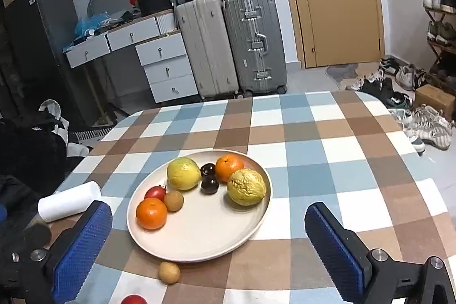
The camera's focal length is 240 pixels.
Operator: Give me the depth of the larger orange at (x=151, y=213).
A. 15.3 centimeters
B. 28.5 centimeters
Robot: B
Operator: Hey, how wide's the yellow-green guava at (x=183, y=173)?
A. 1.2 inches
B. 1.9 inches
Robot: B
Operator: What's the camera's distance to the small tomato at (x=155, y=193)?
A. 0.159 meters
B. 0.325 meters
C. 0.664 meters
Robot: B
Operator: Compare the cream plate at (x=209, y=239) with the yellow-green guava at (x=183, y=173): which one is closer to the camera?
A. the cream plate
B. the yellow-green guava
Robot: A
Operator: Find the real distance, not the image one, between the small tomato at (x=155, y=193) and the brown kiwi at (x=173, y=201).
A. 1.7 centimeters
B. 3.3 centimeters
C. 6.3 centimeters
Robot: B
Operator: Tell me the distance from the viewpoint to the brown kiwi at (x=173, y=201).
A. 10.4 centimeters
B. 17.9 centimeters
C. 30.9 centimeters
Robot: C
